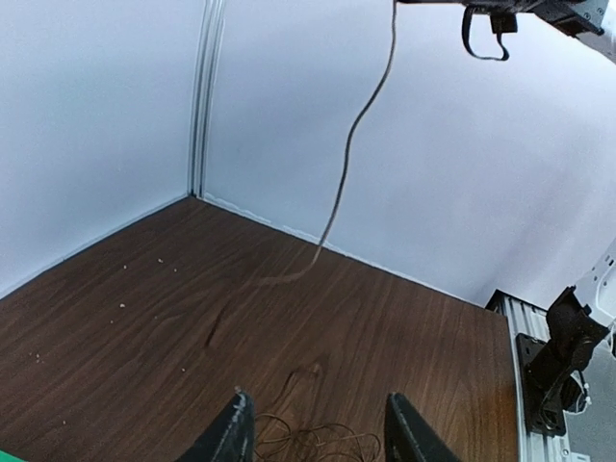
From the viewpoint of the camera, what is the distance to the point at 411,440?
65 millimetres

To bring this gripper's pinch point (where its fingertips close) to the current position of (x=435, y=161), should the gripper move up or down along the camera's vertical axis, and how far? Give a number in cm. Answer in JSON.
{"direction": "up", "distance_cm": 19.2}

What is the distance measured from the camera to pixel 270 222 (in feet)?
2.335

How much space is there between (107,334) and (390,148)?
0.525 m

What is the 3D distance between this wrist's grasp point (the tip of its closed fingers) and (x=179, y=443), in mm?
245

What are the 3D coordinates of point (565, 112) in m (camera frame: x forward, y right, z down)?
(0.401, 0.416, -0.214)

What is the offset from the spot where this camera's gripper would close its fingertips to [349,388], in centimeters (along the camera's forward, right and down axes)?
(25.5, 3.8, 11.8)

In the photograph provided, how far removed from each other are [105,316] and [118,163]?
0.296m

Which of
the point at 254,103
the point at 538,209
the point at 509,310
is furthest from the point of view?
the point at 254,103

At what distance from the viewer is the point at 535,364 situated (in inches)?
14.94

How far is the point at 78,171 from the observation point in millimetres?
426

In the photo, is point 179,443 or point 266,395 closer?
point 179,443

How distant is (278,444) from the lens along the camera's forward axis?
27.3cm

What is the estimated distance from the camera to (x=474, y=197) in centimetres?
52.5

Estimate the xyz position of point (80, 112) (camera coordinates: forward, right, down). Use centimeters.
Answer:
(38.8, -37.0, -20.2)

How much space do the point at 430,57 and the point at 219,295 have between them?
0.502 meters

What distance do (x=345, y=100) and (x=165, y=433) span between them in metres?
0.561

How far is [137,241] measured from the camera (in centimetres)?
50.3

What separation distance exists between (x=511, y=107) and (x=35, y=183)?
75.9 cm

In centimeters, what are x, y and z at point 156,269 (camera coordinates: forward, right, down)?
(45.3, -24.4, 4.5)

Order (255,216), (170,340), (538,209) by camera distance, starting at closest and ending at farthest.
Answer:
(170,340), (538,209), (255,216)

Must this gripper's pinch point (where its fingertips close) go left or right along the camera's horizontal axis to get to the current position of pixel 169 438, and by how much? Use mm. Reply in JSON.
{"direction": "left", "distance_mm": 141}

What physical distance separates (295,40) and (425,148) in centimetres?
31.3

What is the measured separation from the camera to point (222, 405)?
29.6 cm

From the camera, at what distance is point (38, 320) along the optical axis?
1.004 feet

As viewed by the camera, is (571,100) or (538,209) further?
(538,209)

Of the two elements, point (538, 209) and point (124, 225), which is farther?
point (124, 225)
